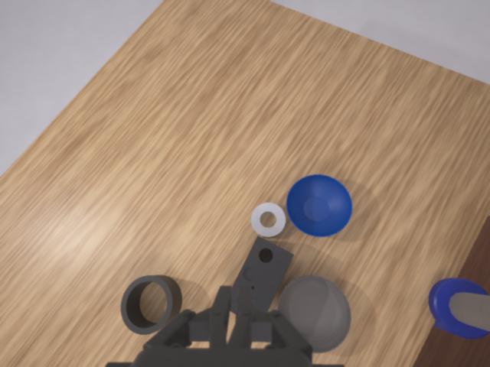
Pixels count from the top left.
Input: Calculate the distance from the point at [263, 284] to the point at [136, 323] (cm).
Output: 23.8 centimetres.
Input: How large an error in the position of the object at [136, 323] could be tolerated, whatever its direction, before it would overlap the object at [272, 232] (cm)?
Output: 18.2 centimetres.
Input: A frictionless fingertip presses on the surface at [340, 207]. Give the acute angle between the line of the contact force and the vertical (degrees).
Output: 41°.
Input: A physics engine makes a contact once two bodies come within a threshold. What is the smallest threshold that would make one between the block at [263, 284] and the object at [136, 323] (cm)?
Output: 9.2 centimetres.
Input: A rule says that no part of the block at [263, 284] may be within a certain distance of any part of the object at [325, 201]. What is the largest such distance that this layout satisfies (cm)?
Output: 4.4 centimetres.
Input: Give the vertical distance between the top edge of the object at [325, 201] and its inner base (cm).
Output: 3.5 centimetres.
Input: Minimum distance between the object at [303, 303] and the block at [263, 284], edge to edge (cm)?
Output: 0.8 centimetres.
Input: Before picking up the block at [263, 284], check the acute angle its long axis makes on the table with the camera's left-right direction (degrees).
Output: 62°.
